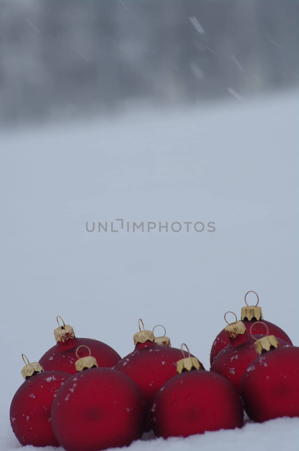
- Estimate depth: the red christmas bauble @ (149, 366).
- Approximately 21.3 inches
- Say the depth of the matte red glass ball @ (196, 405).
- Approximately 19.1 inches
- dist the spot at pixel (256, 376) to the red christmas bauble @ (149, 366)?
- Approximately 3.2 inches
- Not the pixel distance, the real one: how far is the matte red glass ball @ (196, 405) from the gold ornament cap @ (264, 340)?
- Approximately 2.8 inches
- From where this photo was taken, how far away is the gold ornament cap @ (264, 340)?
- Approximately 20.5 inches
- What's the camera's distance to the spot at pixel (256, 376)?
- Approximately 19.7 inches
